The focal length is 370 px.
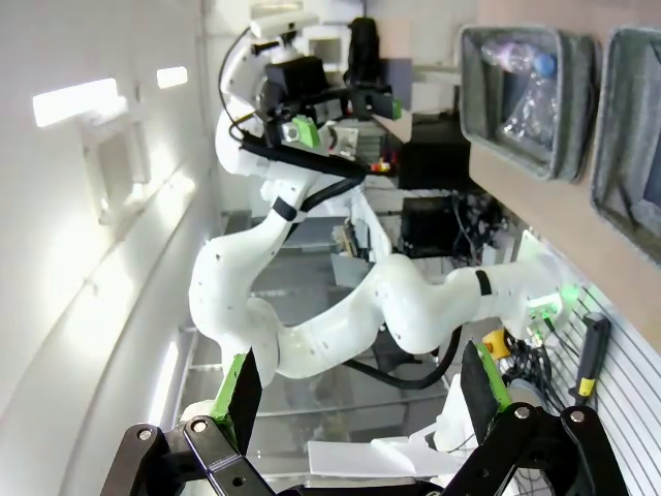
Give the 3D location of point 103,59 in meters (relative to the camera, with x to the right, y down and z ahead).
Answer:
(-1.689, -1.428, 2.118)

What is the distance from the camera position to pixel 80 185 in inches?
76.45

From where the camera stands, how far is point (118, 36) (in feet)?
7.494

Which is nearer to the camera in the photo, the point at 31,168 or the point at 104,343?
the point at 31,168

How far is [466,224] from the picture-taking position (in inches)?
97.62

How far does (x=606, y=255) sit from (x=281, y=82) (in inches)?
18.75

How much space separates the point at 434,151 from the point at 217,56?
14.784 ft

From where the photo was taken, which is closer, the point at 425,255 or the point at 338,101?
the point at 338,101

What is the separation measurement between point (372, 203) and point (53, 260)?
6.678ft

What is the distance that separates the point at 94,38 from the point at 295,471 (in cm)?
354.8

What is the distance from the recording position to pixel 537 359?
29.99 inches

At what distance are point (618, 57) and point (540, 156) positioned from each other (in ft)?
0.869

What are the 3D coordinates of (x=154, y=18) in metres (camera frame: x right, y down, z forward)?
(-1.812, -2.376, 2.942)

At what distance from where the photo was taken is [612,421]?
52.2 centimetres

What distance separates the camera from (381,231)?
2.004 meters

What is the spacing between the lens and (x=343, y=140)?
1.978m

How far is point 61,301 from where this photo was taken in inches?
66.16

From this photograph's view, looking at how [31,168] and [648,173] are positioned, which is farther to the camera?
[31,168]

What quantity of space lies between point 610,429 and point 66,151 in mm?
2647

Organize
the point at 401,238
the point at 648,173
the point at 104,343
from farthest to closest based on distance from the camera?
the point at 401,238, the point at 104,343, the point at 648,173

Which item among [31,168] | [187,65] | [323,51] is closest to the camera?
[31,168]

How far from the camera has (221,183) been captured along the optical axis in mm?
5534

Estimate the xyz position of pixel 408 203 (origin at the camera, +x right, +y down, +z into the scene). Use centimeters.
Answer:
(52.8, -37.1, 265.0)
